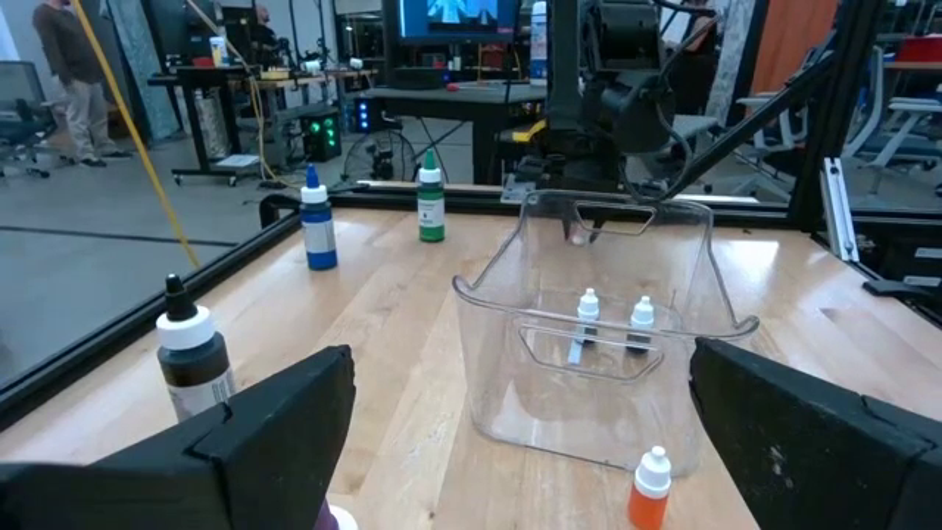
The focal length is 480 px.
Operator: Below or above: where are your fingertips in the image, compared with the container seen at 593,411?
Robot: above
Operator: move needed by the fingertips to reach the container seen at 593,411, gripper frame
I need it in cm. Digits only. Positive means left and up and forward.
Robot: -5.9, -11.7, 13.6
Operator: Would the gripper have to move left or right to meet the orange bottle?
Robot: right
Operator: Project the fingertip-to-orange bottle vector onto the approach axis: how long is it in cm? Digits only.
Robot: 9.0
